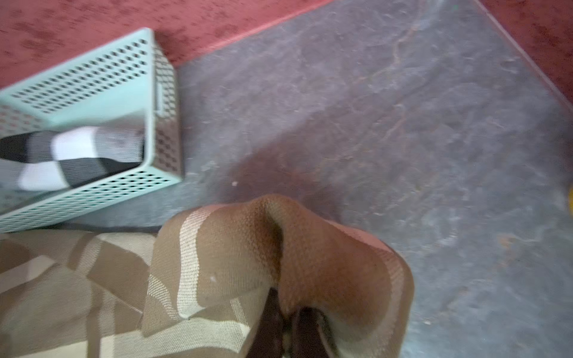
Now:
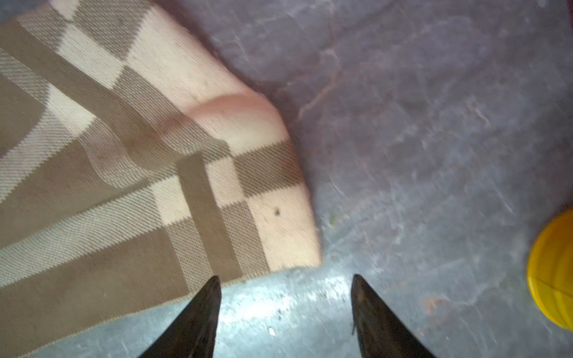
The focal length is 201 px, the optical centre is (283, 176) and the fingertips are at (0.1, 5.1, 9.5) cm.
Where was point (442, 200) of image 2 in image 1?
[489, 172]
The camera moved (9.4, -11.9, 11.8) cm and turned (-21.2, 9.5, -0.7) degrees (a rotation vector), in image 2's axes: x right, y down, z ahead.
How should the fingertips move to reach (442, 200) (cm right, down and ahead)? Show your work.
Match in image 1: (489, 172)
Lens distortion: small
With the camera's turn undone = (489, 172) rotated by (21.2, -9.5, 0.7) degrees = (442, 102)
Disparity in y = 102 - 200 = -98 px
Pixels from centre = 102 - 176 = -74 px
Depth = (focal length · move down - pixels from centre · move ahead) / disparity = (201 · (-11.9) - (-74) · 11.8) / (-98) = (-2391.9 - (-873.2)) / (-98) = -1518.7 / (-98) = 15.5 cm
Right of the camera ≈ 12.3 cm
Down from the camera ≈ 1.7 cm
Offset = (right, down, depth) - fingertips = (12.3, 1.7, 15.5) - (0.1, 5.1, 9.5) = (12.2, -3.4, 6.0) cm
Between the fingers? no
